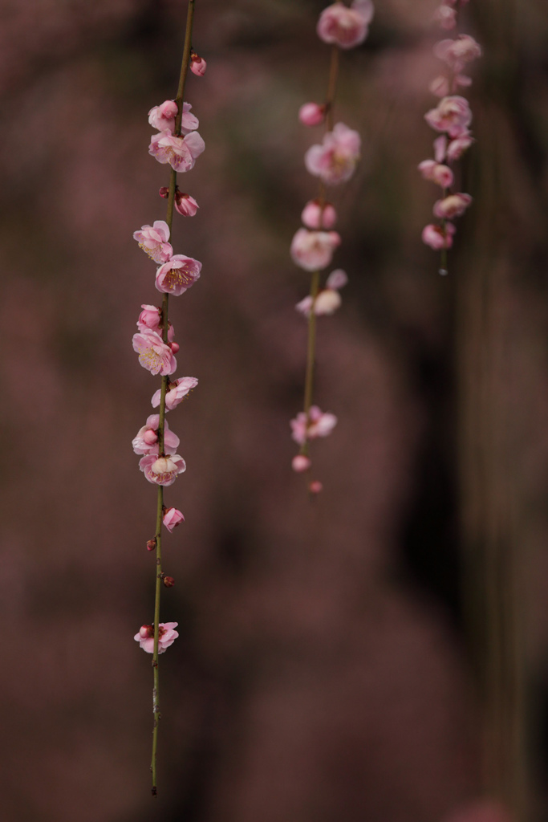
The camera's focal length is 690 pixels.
- how much farther is the surface at [166, 517] compared to the surface at [311, 249]
- 5.3 cm
- How far away from the viewer does the blossom facing camera @ [334, 156] sit?
- 28.6 cm
- I want to know how far the surface at [349, 150] is from the camera.
- 28.5 cm
- Can you measure the blossom facing camera @ [334, 156] to the surface at [311, 249]?
- 4.0 cm
